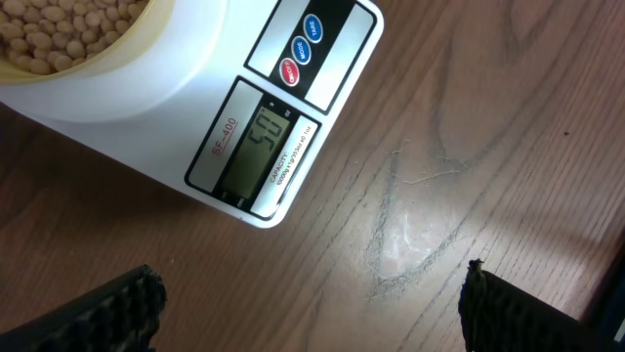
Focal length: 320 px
Operator: What distance is pixel (304, 171) from the camera at, in inches? Leave out the unit.
Robot: 7.6
Operator: Please determine how far apart pixel (518, 265) and pixel (135, 299) are. [inches] Leave out the unit.
Robot: 9.9
Operator: Would you say pixel (340, 51) or pixel (518, 265) is farther from the camera?
Robot: pixel (518, 265)
